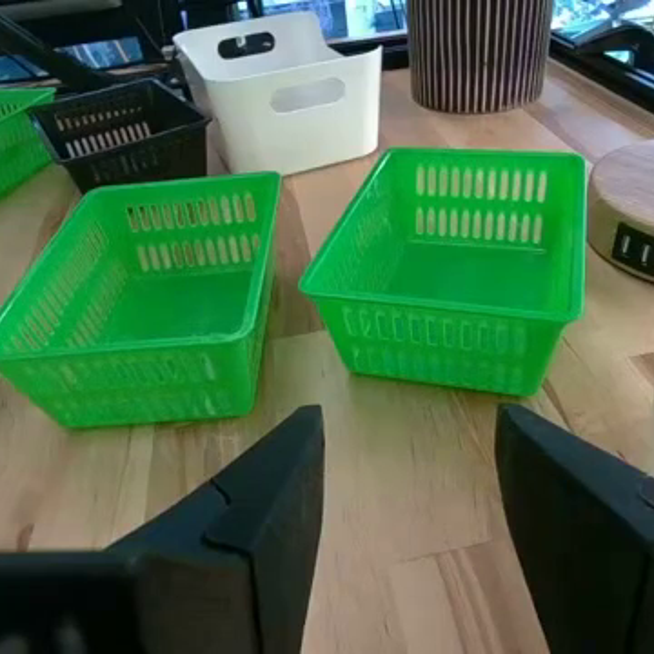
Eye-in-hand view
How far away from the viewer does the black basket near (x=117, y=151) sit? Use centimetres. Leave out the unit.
40.6
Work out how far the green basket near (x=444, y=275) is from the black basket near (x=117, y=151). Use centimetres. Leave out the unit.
24.4
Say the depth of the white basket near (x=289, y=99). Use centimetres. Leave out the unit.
43.4
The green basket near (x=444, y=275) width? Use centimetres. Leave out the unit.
11.4
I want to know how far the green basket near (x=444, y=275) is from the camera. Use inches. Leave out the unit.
13.5
